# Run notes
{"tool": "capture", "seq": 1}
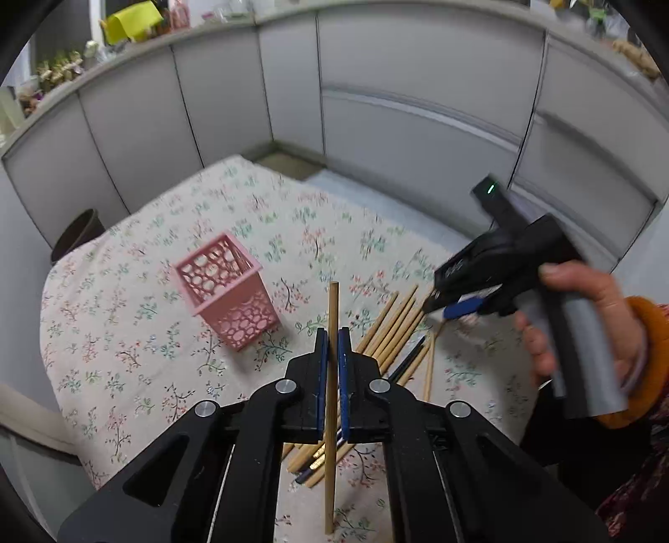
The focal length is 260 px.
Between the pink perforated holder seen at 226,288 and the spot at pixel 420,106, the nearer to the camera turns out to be the pink perforated holder seen at 226,288.
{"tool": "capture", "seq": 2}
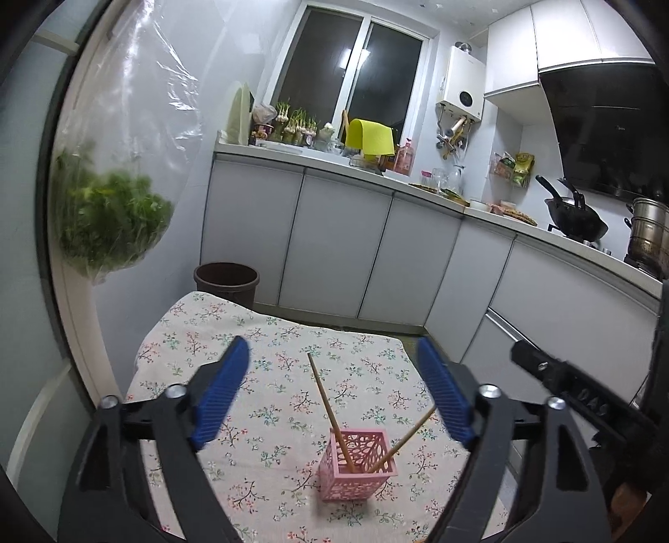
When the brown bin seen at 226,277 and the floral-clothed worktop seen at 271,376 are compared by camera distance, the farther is the brown bin.
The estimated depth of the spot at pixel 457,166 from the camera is 1531 mm.
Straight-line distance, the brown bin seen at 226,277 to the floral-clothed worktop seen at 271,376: 643 mm.
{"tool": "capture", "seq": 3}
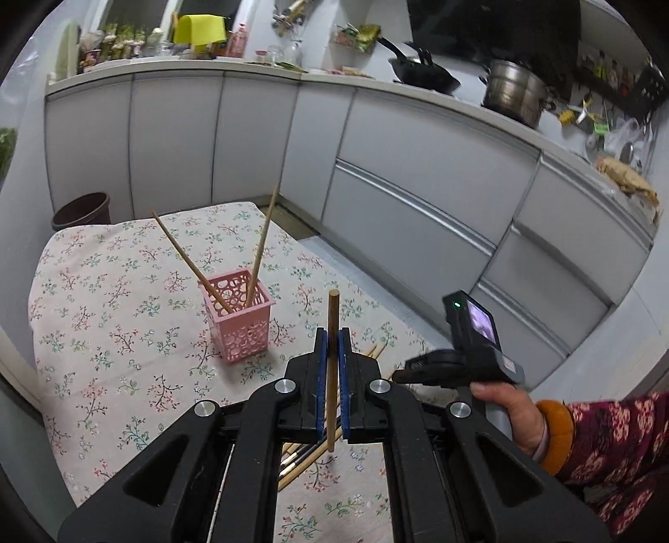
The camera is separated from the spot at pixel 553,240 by 496 mm.
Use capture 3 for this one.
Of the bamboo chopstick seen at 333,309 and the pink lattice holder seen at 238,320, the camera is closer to the bamboo chopstick.
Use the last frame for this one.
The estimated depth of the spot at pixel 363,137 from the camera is 892 mm.
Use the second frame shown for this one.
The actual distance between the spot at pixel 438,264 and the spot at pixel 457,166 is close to 819 mm.
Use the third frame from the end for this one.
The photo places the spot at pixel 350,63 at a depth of 638 mm.
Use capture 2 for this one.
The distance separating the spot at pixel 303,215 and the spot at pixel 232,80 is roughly 689 mm.
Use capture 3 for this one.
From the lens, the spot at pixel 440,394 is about 340 mm away.
